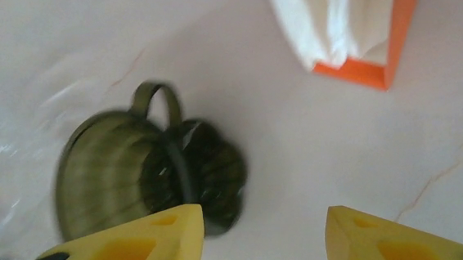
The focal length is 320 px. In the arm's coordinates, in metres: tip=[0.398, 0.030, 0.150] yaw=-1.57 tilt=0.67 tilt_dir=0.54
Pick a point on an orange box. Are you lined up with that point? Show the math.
Orange box: at (377, 77)
Going straight down, the gripper lands at: (337, 173)
Offset right in the image ≈ 0.027 m
Offset up in the image ≈ 0.063 m
Image right, in the arm's axes = (cos(yaw), sin(yaw)) = (cos(-1.57), sin(-1.57)) = (0.001, -1.000)
Image up, in the arm's axes = (-sin(yaw), cos(yaw)) = (1.000, 0.001)
Move = offset right · image right + offset up · image up = 0.027 · (0.001, -1.000) + 0.063 · (1.000, 0.001) = (0.063, -0.027) m
Target = tip + move = (0.398, 0.030) + (0.063, -0.027) = (0.461, 0.003) m
Length of the move = √(0.063² + (-0.027)²) = 0.069 m
Lined up (within 0.02 m)? 0.069 ≥ 0.02, so no
